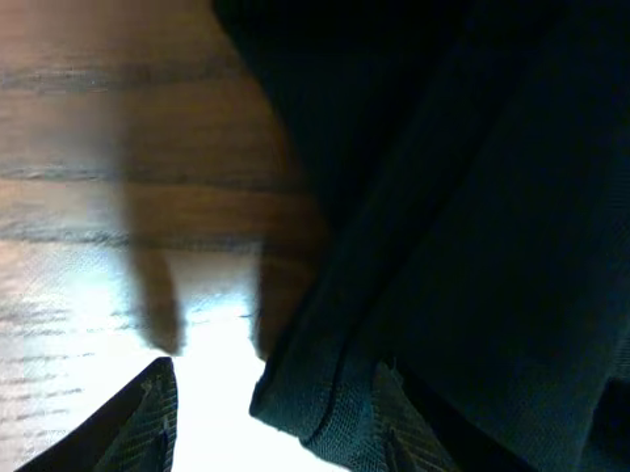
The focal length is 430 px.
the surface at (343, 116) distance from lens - 9.4 centimeters
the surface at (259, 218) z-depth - 9.7 centimeters
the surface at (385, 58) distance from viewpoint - 9.1 centimeters
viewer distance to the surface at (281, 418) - 10.8 centimeters
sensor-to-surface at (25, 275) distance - 9.1 centimeters
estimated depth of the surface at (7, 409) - 10.1 centimeters
